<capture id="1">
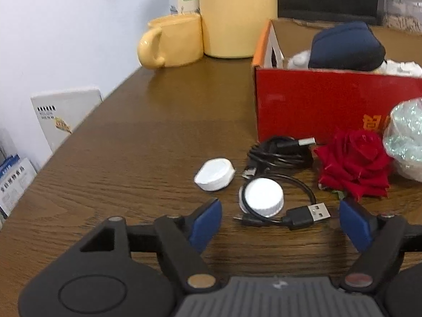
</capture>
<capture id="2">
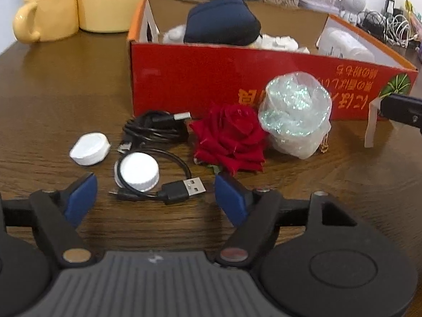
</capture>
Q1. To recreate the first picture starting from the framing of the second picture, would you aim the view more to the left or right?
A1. left

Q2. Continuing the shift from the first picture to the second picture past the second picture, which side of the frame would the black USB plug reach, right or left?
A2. left

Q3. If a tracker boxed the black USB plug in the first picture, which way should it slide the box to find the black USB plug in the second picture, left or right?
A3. left

